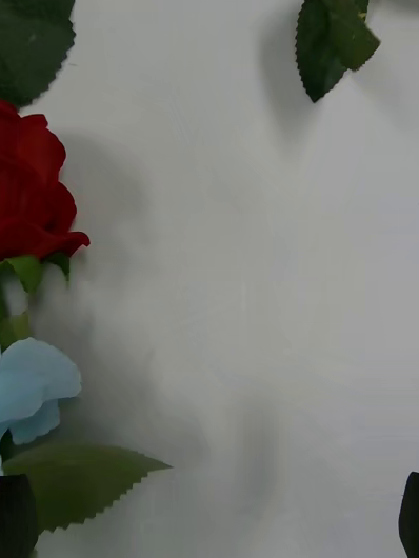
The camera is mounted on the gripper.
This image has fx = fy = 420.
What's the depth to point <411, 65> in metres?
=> 0.191 m
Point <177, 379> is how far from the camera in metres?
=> 0.188 m
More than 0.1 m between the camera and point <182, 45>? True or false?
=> true
